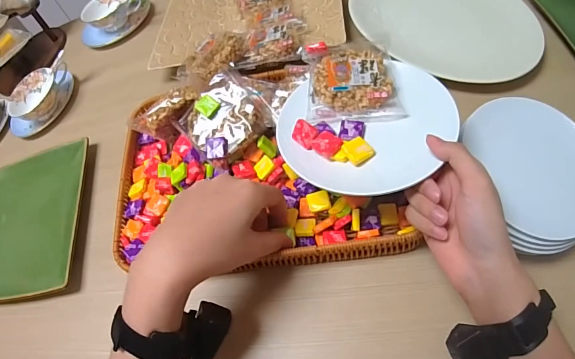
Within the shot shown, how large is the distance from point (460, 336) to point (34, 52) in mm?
934

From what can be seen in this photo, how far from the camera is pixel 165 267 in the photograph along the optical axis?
29.3cm

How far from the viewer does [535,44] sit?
1.664 feet

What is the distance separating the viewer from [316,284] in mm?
418

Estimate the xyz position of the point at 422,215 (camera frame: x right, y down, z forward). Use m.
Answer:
(0.115, 0.028, 0.334)

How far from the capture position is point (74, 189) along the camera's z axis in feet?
1.67

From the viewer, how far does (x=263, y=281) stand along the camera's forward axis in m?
0.43

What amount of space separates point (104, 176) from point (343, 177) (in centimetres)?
35.9

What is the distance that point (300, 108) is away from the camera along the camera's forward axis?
0.40 m

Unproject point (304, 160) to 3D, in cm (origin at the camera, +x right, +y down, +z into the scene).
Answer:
(1.5, -1.8, 37.5)

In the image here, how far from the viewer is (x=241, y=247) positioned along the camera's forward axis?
33.0 cm

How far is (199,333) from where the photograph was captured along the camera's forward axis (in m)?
0.33

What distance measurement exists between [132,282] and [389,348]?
254mm

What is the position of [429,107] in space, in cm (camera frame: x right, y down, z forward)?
(13.6, -7.4, 37.4)

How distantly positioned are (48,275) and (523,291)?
53.4 centimetres

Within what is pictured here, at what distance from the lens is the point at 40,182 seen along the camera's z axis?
1.733 ft
